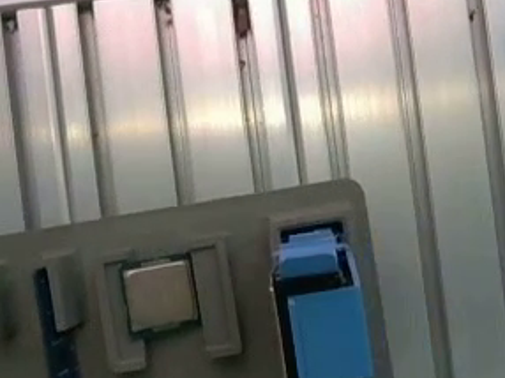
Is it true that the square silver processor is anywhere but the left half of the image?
no
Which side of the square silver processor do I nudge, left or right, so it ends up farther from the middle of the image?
right
